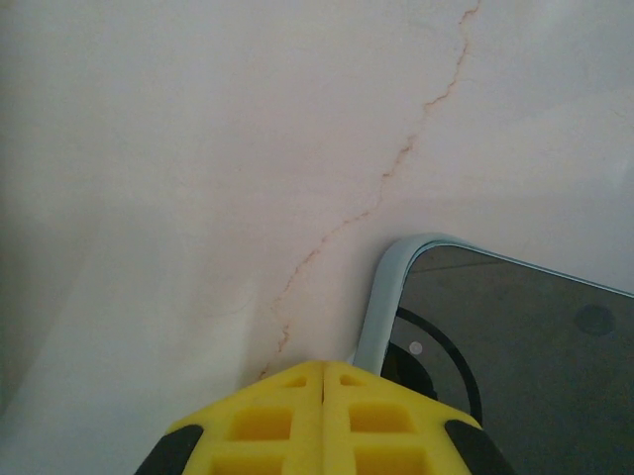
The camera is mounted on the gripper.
I need to know: is point (x=85, y=50) nearer the camera than point (x=426, y=201) is? Reply YES or NO. YES
From where this photo was taken, how far away is point (x=332, y=212)? In millimetres, please. 100
Is point (x=240, y=364) or point (x=481, y=407) the nearer one? point (x=240, y=364)
whether point (x=252, y=69) is farther from the viewer than point (x=31, y=405)
Reply YES or NO. YES
If you stretched a string from point (x=252, y=69) straight to point (x=426, y=201), how long would it be? In millimetres, please. 61
